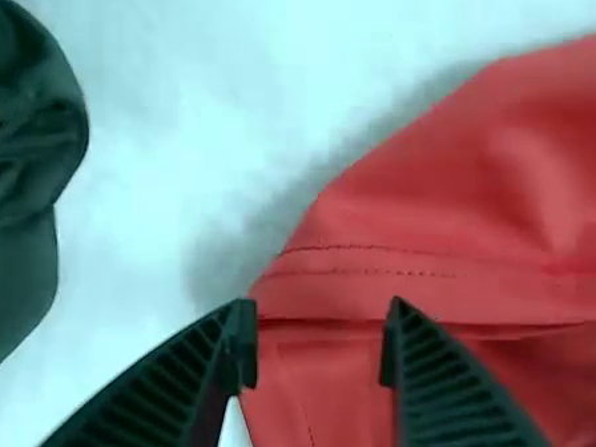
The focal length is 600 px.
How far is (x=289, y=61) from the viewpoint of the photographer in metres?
0.15

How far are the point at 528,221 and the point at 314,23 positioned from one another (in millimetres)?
74

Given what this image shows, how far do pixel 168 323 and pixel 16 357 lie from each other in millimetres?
46

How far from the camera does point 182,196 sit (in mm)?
161

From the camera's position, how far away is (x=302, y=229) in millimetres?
155

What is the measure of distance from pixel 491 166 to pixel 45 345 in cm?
13.4

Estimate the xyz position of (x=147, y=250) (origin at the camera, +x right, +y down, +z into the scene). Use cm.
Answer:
(-4.2, 0.8, 16.6)

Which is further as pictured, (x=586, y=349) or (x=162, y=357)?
(x=586, y=349)

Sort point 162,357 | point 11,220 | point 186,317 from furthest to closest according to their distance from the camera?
point 186,317
point 11,220
point 162,357

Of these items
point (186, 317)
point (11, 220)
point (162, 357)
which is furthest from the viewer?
point (186, 317)

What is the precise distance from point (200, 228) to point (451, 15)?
3.31 inches

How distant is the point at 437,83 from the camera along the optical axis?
6.03 inches

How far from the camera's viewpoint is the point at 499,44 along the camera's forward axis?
0.494 feet

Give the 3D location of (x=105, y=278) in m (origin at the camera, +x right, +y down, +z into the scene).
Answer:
(-0.054, 0.016, 0.168)

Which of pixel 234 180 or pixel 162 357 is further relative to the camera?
pixel 234 180

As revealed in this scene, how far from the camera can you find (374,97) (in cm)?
15.4

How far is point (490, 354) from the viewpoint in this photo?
16.9cm

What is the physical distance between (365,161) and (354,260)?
26 millimetres

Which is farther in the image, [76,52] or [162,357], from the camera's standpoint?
[76,52]

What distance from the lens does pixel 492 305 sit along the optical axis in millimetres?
158

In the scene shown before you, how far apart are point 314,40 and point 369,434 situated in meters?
0.11

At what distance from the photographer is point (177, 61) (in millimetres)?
148

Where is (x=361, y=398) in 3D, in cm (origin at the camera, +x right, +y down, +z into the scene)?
(1.8, 5.1, 17.5)
